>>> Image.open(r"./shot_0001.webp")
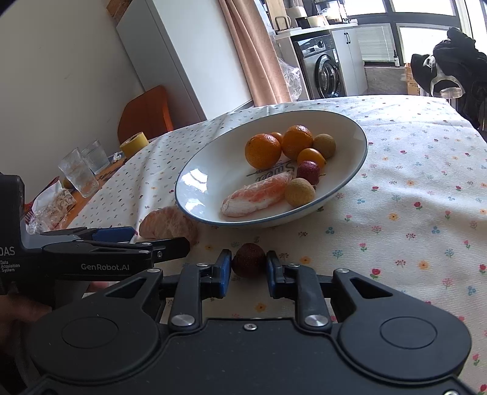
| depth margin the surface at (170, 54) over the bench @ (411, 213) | 70 cm |
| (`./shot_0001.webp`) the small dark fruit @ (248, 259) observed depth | 13 cm |
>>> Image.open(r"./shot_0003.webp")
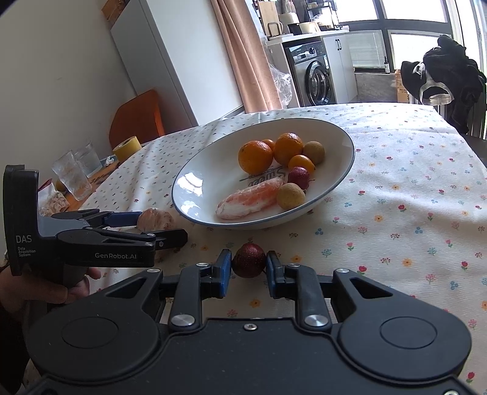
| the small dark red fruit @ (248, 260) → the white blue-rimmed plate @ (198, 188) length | 16 cm |
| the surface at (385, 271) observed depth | 14 cm |
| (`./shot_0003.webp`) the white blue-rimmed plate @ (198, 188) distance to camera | 27 cm |
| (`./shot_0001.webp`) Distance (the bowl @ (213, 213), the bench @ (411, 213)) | 18 cm |
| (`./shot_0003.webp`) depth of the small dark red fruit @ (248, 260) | 13 cm |
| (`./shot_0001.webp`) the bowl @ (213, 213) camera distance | 22 cm |
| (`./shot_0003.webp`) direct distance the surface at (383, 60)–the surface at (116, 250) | 289 cm |
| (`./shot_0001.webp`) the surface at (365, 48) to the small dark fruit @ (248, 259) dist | 288 cm |
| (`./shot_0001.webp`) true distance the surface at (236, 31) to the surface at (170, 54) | 39 cm |
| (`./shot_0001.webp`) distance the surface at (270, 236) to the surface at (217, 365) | 15 cm |
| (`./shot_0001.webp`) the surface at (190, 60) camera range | 88 cm |
